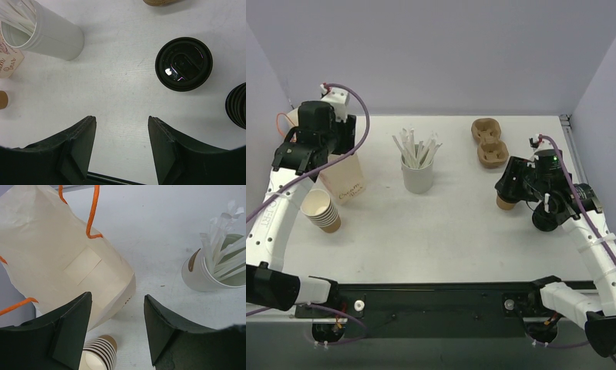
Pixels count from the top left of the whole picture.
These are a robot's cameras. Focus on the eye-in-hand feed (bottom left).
how far is the hand from the white cup located at (199, 275) at the finger tips
Reply in plain English.
That's about 23.9 cm.
